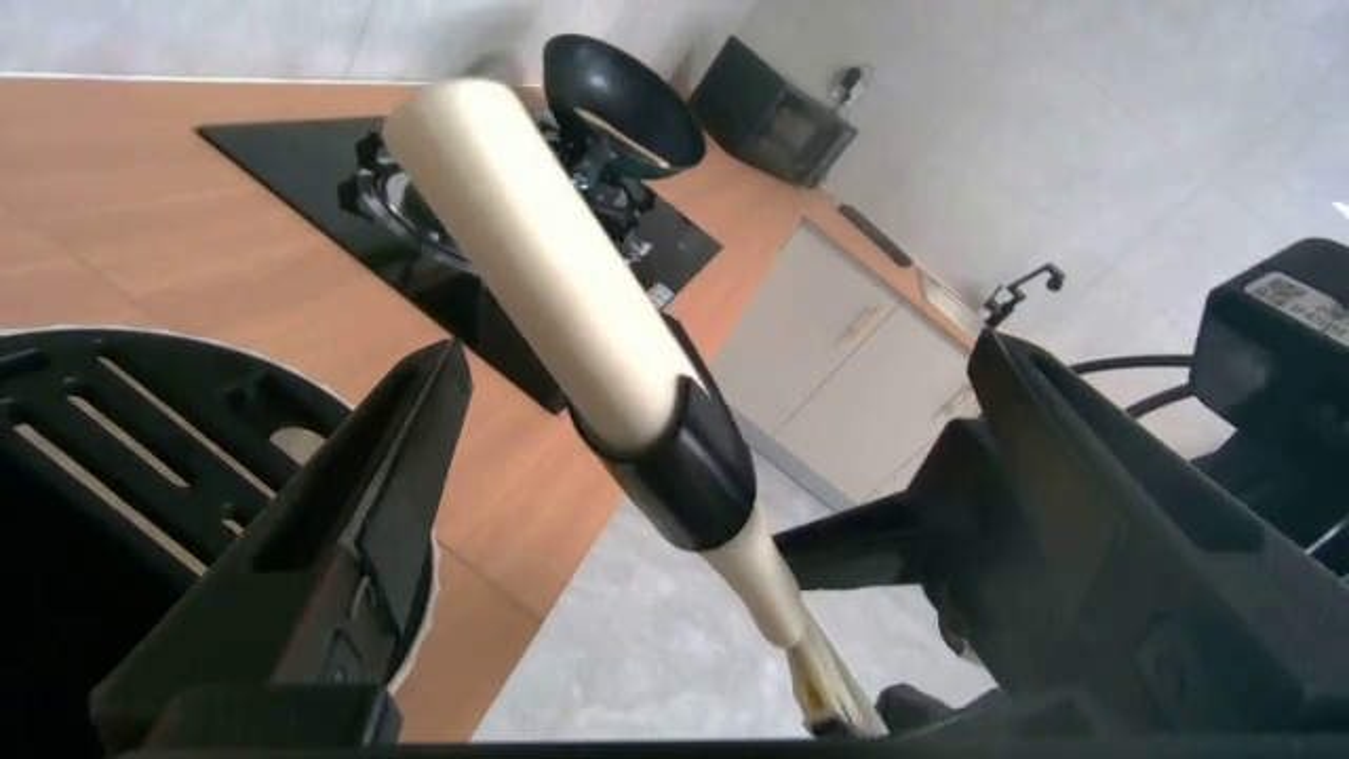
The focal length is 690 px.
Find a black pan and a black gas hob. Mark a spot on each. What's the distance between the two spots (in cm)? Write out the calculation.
Black pan: at (601, 83), depth ≈ 112.5 cm
Black gas hob: at (321, 161), depth ≈ 72.4 cm
Offset in the image plane ≈ 36.4 cm
Depth offset = 112.5 - 72.4 = 40.1 cm
Total distance = √(offset in the image plane² + depth offset²) = √(36.4² + 40.1²) = 54.2 cm
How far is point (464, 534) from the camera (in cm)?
47.8
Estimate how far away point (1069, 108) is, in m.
1.997
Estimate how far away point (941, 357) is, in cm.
205.9
